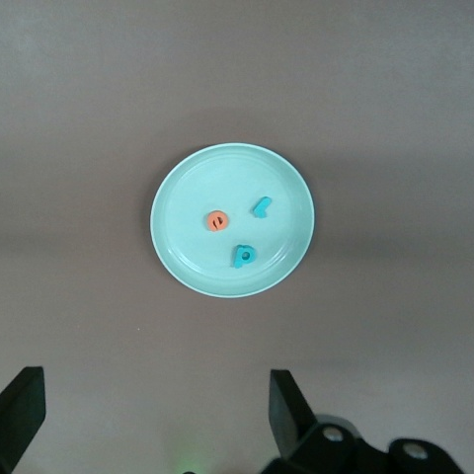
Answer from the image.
> The blue plate @ <228, 178>: left or right of the hand?
Easy: right.
> How much further along its pointing direction must the tool tip go to reach the level of the blue plate @ <228, 178>?
Estimated 31.4 cm.
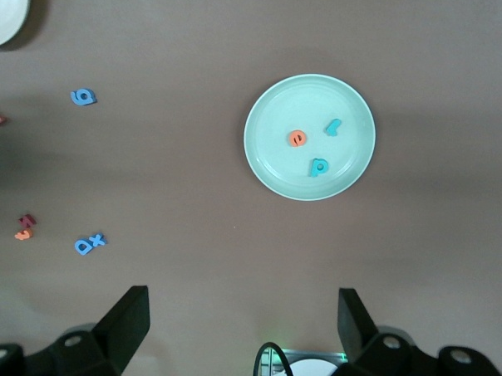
> The plate @ <318, 105>: left or right of the hand?
Easy: right.
> How much further along its pointing direction must the tool tip go to reach the level of the plate @ <318, 105>?
Estimated 34.2 cm.
